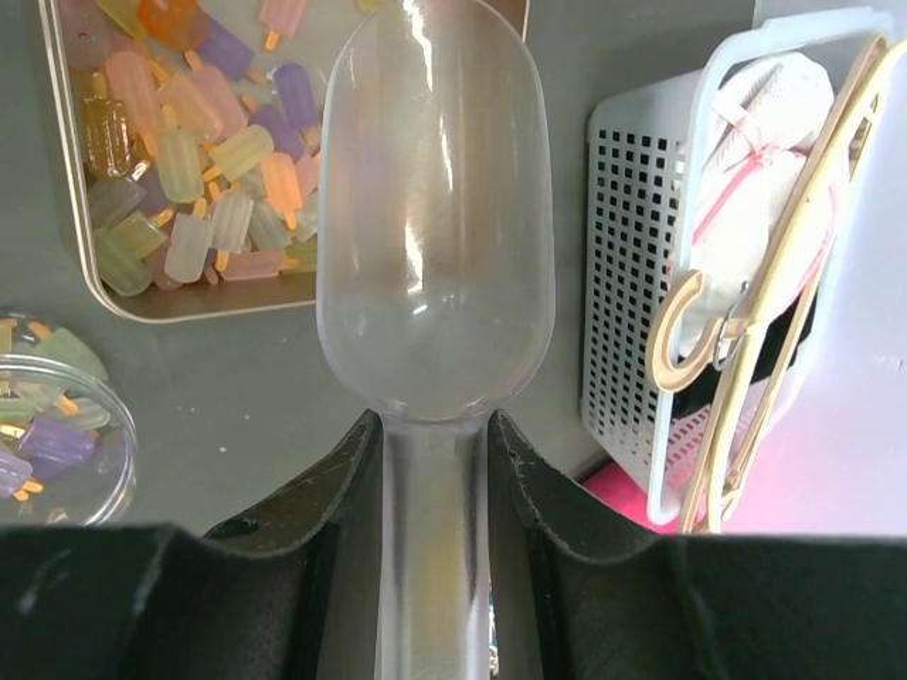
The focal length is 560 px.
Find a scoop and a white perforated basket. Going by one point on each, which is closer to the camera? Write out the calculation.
Scoop: pixel (435, 244), depth ~ 14.1 cm
White perforated basket: pixel (646, 133), depth ~ 32.8 cm
Compare the depths: 14.1 < 32.8
Answer: scoop
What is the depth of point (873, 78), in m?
0.36
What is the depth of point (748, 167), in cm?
34.6
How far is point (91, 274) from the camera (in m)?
0.18
